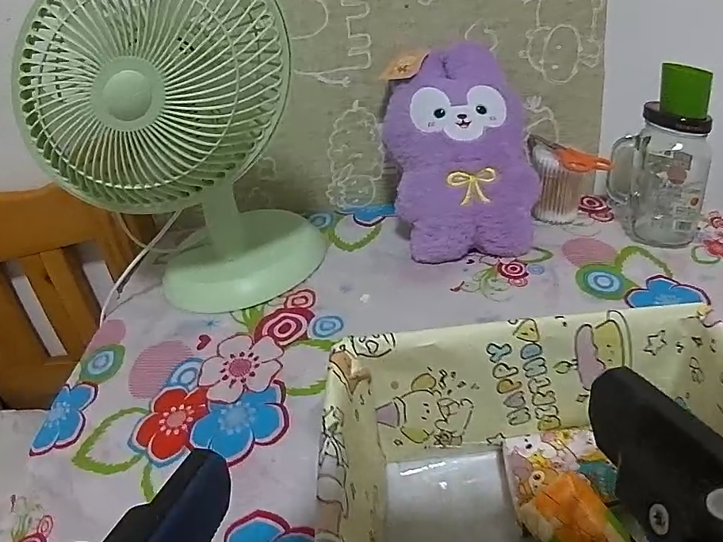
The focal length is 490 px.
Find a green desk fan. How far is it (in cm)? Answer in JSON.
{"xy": [153, 62], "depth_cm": 24.2}
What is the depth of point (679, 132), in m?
0.395
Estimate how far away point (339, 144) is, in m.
0.521
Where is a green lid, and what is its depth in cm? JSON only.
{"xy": [686, 88], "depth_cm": 37.4}
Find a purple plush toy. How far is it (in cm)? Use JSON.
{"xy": [453, 120], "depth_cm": 42.3}
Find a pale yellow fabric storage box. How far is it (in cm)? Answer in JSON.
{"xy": [426, 395], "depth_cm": 23.5}
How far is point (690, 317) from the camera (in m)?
0.229
